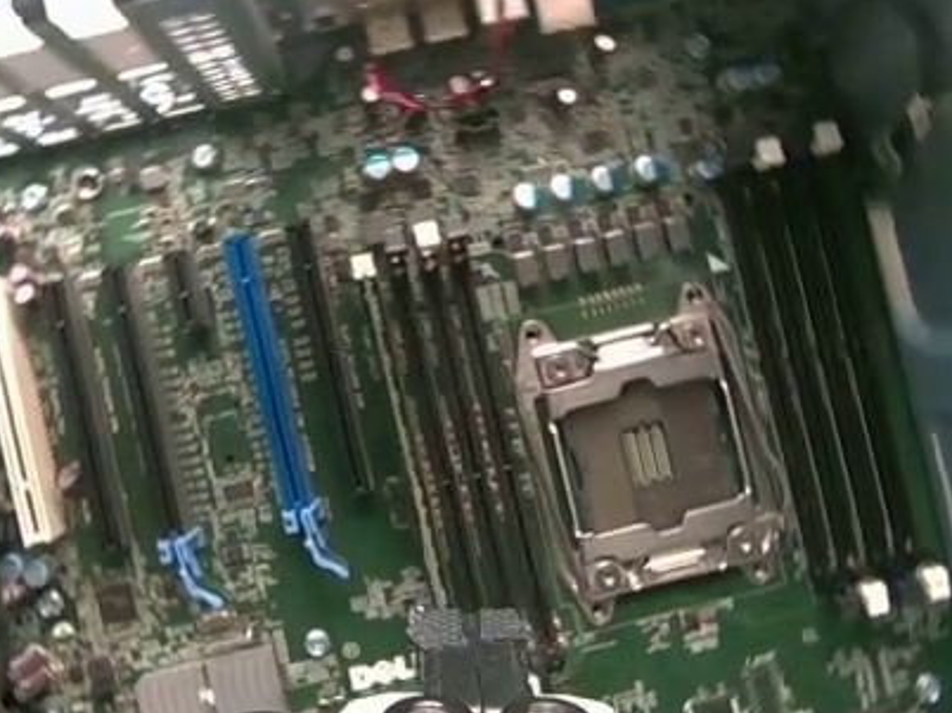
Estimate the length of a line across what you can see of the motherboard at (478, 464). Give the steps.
Actual size: about 30.6 cm
Edge pixels: (0, 581), (895, 364)
Size in the image = sqrt((895 - 0)^2 + (581 - 364)^2) = 921 px
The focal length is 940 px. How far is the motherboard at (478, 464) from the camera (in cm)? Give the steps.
Distance = focal length * actual size / size in the image = 940 * 30.6 / 921 = 31.2 cm
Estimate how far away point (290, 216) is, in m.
0.31
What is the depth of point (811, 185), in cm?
31.4
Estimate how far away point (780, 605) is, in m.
0.31
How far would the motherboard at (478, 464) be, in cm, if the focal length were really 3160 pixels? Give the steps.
Distance = focal length * actual size / size in the image = 3160 * 30.6 / 921 = 105.0 cm
